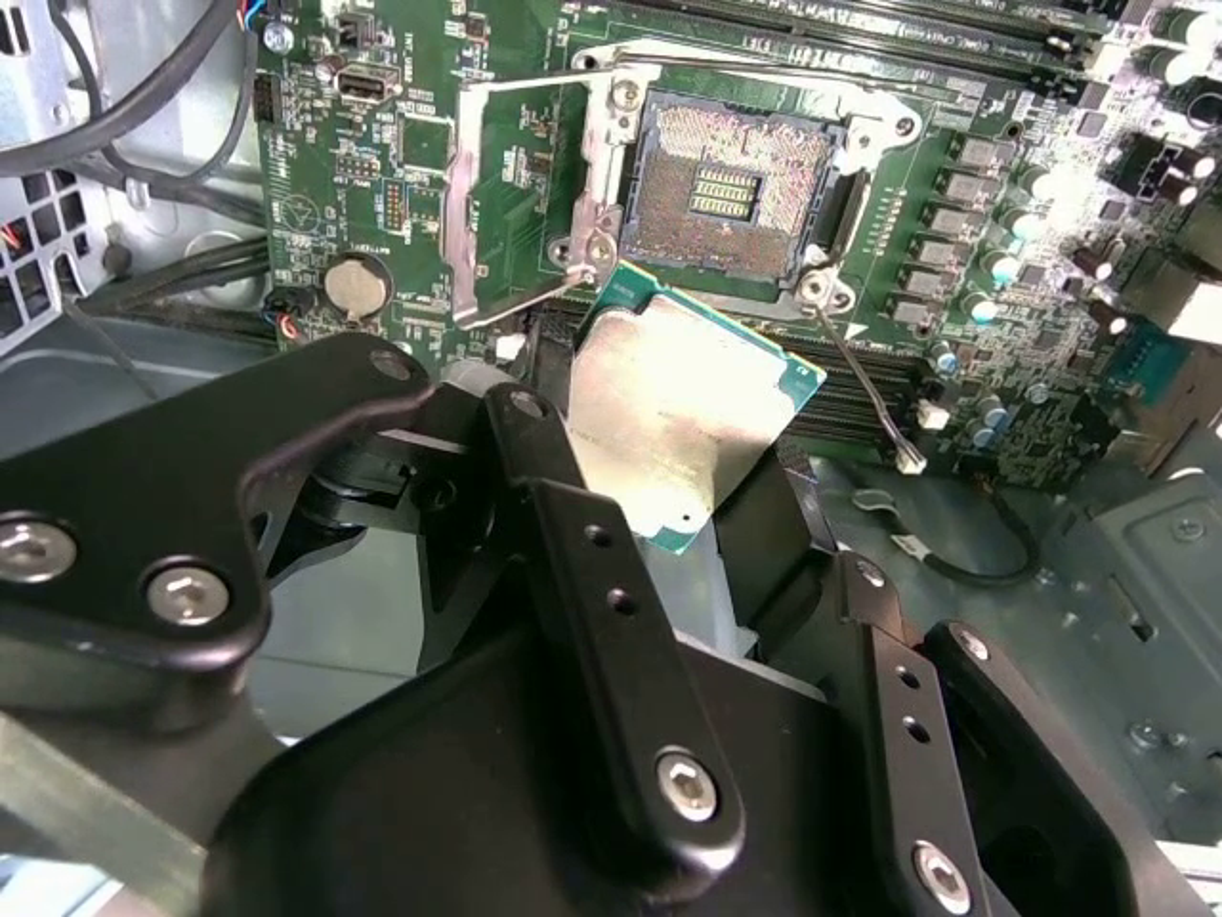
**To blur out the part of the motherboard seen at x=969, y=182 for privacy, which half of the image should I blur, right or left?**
Right

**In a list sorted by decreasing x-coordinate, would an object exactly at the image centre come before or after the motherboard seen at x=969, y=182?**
After

